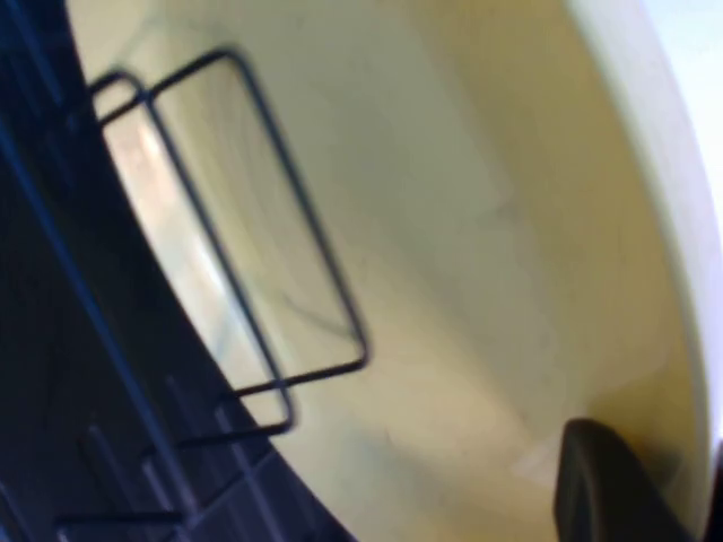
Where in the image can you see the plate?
(452, 226)

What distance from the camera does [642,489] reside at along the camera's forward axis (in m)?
0.089

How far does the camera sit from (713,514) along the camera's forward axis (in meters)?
0.095

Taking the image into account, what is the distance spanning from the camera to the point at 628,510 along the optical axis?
84 millimetres

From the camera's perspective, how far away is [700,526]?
0.097m

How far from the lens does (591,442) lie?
0.102 meters

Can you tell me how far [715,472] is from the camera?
0.095 meters

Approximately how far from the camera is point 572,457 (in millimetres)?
106
